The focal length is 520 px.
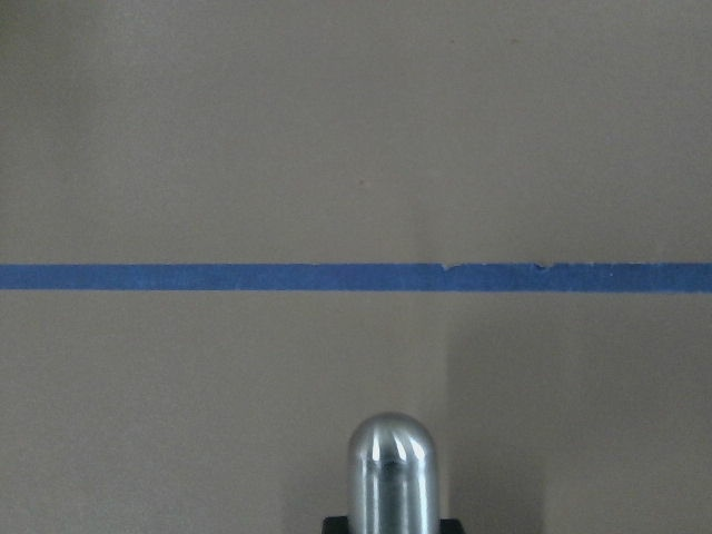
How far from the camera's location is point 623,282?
17.2 cm

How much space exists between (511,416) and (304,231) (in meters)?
0.097

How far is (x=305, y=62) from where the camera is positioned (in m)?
0.189

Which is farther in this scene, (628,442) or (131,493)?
(131,493)

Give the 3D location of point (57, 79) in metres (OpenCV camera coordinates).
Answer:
(-0.119, -0.076, 0.204)

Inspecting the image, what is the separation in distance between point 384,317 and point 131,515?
0.124 metres

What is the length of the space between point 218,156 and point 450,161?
0.280ft

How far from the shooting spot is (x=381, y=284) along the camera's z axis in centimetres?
18.4

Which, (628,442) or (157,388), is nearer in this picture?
(628,442)

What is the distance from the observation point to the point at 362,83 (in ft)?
0.611

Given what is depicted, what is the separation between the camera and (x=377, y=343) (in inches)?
7.25

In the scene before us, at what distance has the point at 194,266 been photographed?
7.68 inches

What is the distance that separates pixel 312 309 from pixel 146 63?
0.114m

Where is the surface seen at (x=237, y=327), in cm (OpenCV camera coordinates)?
(-4.4, 2.1, 19.2)

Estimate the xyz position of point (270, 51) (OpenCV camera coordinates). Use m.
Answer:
(-0.032, -0.081, 0.191)

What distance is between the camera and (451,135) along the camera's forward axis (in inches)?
7.14

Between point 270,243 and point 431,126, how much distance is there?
0.071 m

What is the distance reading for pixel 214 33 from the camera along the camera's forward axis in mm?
195

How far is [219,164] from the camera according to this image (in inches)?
7.63

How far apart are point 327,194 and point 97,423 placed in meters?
0.126

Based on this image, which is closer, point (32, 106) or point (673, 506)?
point (673, 506)
